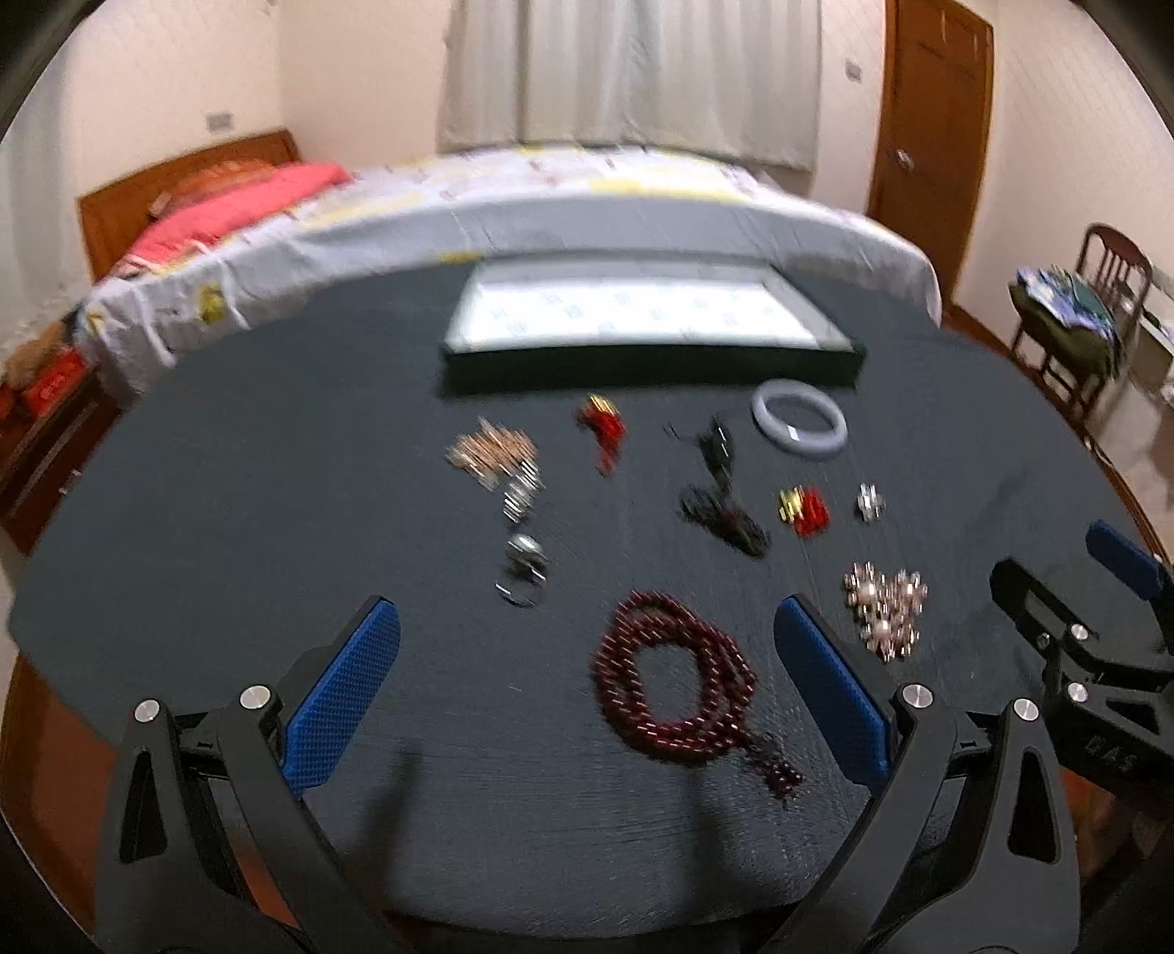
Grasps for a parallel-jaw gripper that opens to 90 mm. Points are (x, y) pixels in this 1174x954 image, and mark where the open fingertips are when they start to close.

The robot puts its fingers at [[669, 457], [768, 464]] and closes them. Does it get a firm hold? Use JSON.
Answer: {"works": true}

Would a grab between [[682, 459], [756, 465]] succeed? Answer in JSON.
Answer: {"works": true}

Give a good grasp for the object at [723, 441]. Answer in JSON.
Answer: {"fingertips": [[686, 456], [753, 455]]}

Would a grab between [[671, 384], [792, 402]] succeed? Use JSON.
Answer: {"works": false, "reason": "slips"}

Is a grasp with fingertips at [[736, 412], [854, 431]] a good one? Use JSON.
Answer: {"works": true}

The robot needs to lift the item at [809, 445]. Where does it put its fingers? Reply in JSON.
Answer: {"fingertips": [[739, 396], [857, 444]]}

